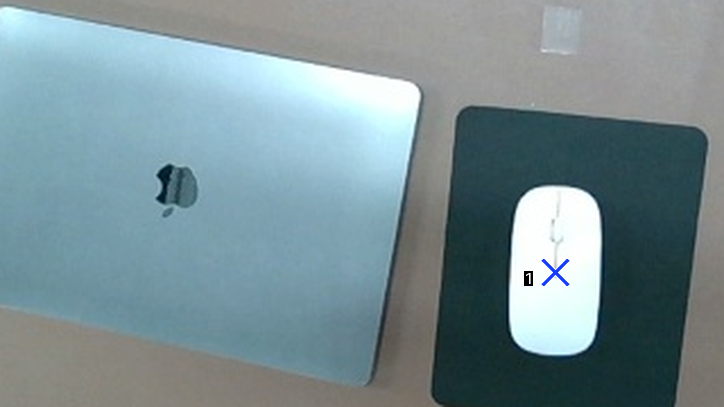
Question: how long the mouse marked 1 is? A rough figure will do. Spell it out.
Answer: eleven centimetres

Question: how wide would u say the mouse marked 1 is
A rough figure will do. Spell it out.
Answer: six centimetres

